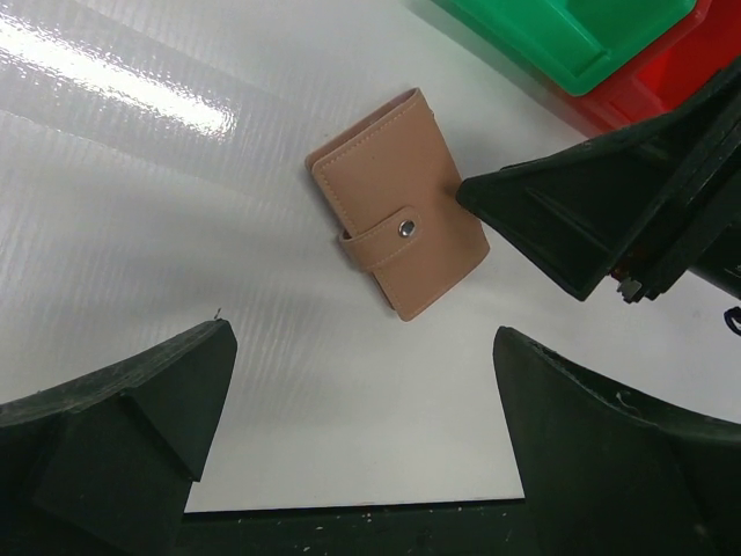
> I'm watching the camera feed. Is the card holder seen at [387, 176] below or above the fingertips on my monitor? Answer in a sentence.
In the picture, the card holder seen at [387, 176] is above the fingertips.
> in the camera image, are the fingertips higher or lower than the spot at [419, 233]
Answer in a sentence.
In the camera image, the fingertips appear lower than the spot at [419, 233].
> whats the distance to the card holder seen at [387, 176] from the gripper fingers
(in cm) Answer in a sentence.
It's 10.4 cm.
